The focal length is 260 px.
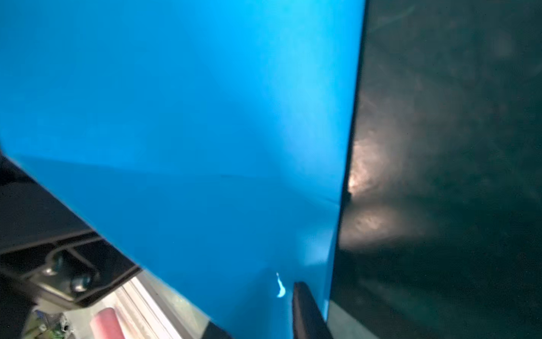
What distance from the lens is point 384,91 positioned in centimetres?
7.0

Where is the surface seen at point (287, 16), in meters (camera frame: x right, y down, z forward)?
(0.004, -0.038, 0.067)

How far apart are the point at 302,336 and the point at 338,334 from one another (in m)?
0.042

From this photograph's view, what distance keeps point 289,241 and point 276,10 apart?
0.068 metres

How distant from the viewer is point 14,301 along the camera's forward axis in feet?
0.301

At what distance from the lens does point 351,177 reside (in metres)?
0.083

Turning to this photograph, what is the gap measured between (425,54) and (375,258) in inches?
2.31

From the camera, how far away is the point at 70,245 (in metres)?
0.090

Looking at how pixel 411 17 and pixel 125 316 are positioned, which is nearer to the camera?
pixel 411 17

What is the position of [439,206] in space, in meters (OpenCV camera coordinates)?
(0.045, 0.009, 0.071)

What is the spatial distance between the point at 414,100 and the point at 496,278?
0.047 meters

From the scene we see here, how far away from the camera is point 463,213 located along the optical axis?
6.9cm

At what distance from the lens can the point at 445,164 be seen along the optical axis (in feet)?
0.221

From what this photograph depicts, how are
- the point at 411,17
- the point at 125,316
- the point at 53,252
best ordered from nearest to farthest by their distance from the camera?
1. the point at 411,17
2. the point at 53,252
3. the point at 125,316

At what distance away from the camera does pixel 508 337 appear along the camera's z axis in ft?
0.234

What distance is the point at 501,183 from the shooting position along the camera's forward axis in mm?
62

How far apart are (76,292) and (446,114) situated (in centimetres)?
14.5

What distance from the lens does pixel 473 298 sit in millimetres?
73

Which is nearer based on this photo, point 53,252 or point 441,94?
point 441,94

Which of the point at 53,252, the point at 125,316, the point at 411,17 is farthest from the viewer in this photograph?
the point at 125,316

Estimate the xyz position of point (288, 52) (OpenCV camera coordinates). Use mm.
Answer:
(5, -31, 72)

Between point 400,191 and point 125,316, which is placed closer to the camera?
point 400,191
